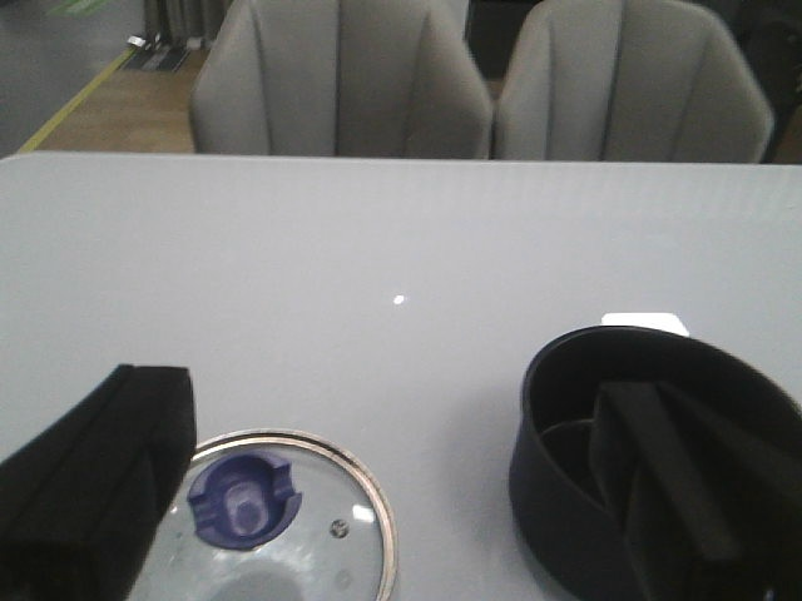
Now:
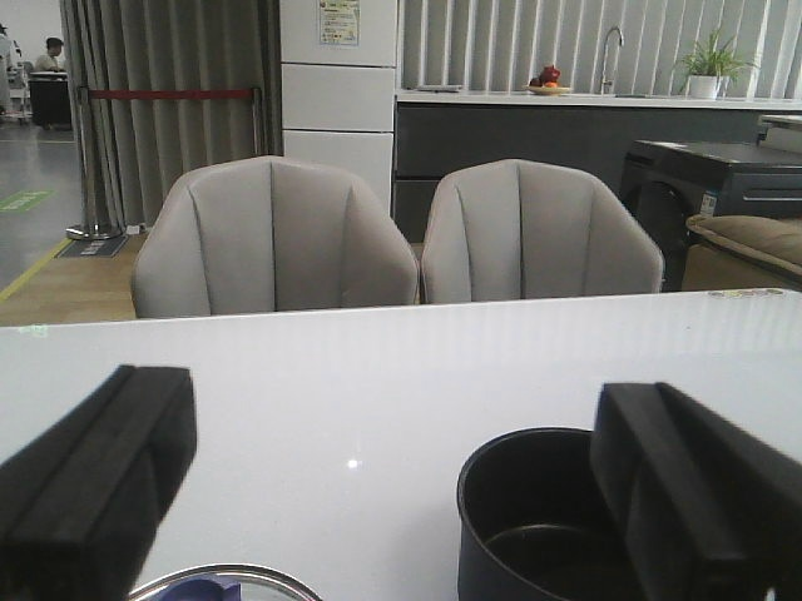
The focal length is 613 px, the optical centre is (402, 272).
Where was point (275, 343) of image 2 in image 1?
[335, 191]
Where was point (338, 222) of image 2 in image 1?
[411, 53]
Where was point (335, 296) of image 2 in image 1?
[400, 138]
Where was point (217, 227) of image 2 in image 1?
[278, 52]
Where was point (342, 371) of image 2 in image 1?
[404, 228]
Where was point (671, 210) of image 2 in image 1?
[786, 60]
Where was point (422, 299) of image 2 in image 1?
[494, 150]
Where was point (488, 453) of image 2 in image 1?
[558, 349]
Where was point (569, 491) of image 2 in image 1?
hidden
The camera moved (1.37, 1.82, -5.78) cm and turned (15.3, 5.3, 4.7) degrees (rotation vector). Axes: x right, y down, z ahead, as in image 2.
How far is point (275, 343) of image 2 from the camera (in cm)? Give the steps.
Same point in image 1: (335, 191)
Lens distortion: small
Corrected for the turn = (335, 191) rotated by (-15.3, -5.3, -4.7) degrees = (277, 364)
Shift in y = 364 - 343 = 21 px
Pixels from centre = 364 - 272 = 92 px
Depth = (focal length * move down - pixels from centre * move ahead) / shift = (613 * 1.82 - 92 * (-5.78)) / 21 = (1115.66 - (-531.76)) / 21 = 1647.42 / 21 = 78.4 cm
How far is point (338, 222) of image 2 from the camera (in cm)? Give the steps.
Same point in image 1: (411, 53)
Lens distortion: small
Corrected for the turn = (411, 53) rotated by (-15.3, -5.3, -4.7) degrees = (344, 227)
Shift in x = 344 - 338 = 6 px, too small to triangulate
Depth by eye ≈ 117.9 cm
